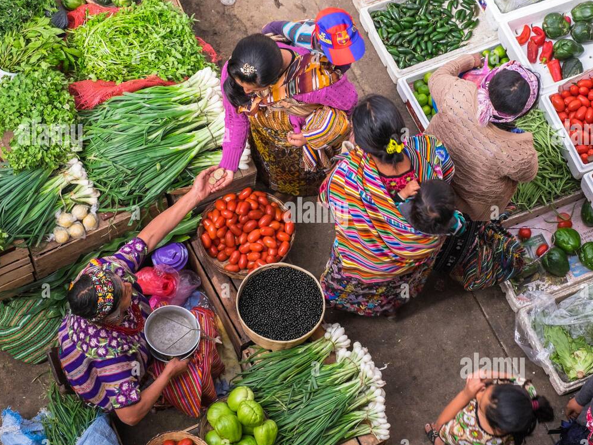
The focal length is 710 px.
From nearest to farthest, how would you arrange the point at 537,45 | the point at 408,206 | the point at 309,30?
the point at 408,206 → the point at 309,30 → the point at 537,45

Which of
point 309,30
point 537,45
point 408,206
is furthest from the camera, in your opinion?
point 537,45

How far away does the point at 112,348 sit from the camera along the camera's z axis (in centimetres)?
340

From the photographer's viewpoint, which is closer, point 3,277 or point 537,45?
point 3,277

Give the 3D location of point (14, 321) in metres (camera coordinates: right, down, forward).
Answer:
(-1.70, 0.60, 4.33)

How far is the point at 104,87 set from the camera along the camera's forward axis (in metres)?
4.55

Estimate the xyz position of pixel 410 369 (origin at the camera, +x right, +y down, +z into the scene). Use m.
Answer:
(0.72, 0.94, 4.50)

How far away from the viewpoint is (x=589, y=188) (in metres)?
4.61

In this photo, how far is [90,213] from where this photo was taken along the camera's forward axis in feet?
14.2

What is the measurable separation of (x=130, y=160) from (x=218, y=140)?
1.83 ft

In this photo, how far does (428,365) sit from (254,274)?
4.27 ft

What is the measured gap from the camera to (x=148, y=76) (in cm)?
460

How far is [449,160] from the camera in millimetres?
3502

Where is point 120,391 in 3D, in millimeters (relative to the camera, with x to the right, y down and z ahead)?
(-857, 823, 3479)

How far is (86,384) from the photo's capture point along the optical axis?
347cm

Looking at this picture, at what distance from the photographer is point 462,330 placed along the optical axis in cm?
461

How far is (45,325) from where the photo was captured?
4.38 m

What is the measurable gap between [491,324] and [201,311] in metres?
1.90

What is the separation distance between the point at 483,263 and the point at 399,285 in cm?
58

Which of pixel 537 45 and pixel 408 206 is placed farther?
pixel 537 45

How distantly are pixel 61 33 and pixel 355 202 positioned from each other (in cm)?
246

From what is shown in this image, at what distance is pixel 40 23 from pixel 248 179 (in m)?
1.64

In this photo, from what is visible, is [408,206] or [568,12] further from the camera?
[568,12]
